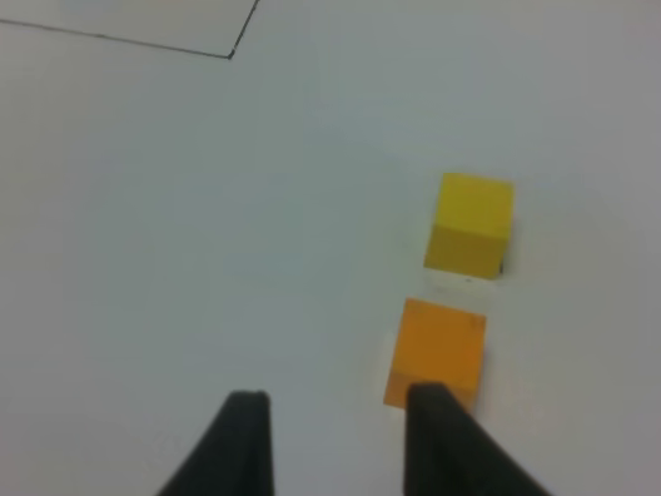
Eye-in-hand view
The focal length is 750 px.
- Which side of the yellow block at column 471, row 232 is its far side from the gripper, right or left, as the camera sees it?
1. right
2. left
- 1. right
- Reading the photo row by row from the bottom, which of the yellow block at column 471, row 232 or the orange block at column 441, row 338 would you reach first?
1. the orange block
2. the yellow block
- 1. the orange block
